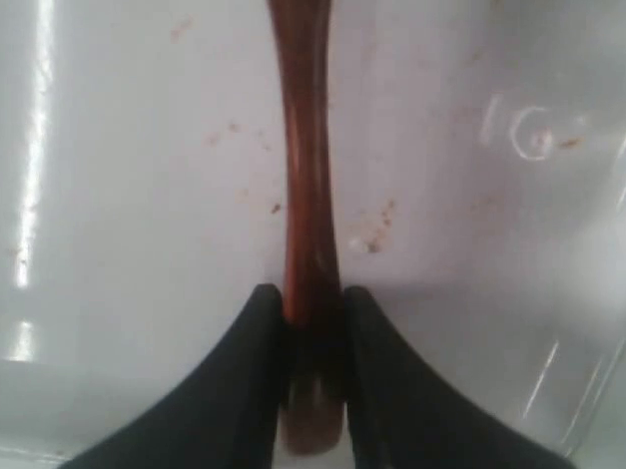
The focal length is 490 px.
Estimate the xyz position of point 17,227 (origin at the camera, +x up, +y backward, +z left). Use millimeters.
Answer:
(2, -125, 74)

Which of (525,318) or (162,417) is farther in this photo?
(525,318)

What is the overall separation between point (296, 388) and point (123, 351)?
54 mm

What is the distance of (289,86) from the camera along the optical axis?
0.325 ft

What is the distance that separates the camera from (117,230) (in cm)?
12.8

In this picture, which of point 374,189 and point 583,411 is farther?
point 583,411

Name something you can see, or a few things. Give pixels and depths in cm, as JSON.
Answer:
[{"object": "white tray", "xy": [123, 196], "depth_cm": 12.6}, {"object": "spoon", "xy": [306, 147], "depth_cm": 10.1}]

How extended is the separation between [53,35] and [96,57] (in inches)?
0.41

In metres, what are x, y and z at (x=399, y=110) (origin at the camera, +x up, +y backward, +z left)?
(0.031, -0.122, -0.022)

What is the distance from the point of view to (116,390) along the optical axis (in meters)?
0.138

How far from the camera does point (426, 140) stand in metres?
0.125

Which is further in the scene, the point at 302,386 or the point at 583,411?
the point at 583,411

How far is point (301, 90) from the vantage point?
98 mm

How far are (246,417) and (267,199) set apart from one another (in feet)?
0.195

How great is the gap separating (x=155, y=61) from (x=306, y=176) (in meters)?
0.050

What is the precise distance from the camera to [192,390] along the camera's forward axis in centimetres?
7.9

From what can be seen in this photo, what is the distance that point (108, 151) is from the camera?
12.3cm

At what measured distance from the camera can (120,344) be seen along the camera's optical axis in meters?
0.136
